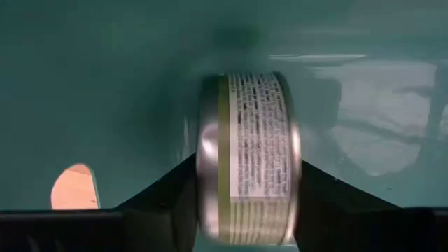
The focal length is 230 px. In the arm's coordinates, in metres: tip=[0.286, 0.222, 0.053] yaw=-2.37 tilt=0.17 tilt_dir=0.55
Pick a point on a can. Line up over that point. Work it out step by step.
Can: at (244, 157)
Going straight down, the gripper lands at: (244, 165)
Offset right in the picture ≈ 0.003 m
Offset up in the picture ≈ 0.020 m
Picture right, in the arm's axes = (cos(yaw), sin(yaw)) = (cos(-2.37), sin(-2.37)) = (-0.717, -0.697)
Picture up, in the arm's axes = (-sin(yaw), cos(yaw)) = (0.697, -0.717)
Move = offset right * picture right + offset up * picture up = 0.003 * (-0.717, -0.697) + 0.020 * (0.697, -0.717) = (0.012, -0.016) m
New position = tip + move = (0.286, 0.222) + (0.012, -0.016) = (0.298, 0.206) m
Length of the move = sqrt(0.012^2 + (-0.016)^2) = 0.02000 m
Already lined up (within 0.02 m)? 0.02000 >= 0.02, so no
